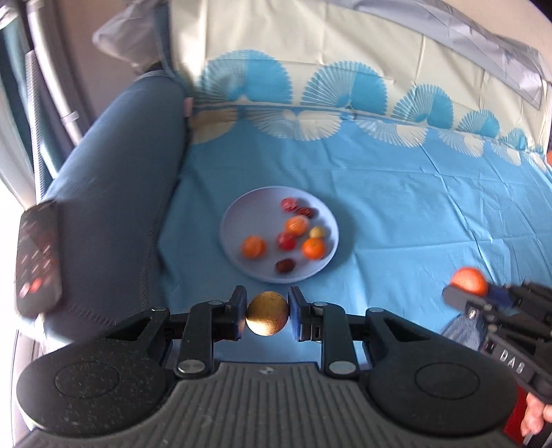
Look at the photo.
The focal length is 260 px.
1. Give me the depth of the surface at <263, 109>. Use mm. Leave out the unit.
677
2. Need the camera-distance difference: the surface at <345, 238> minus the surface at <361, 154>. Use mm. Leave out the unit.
-151
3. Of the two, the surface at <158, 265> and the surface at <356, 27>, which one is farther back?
surface at <356, 27>
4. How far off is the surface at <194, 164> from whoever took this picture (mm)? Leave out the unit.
567
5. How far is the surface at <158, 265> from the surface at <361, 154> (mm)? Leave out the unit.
530
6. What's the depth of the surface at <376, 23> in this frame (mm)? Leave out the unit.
495
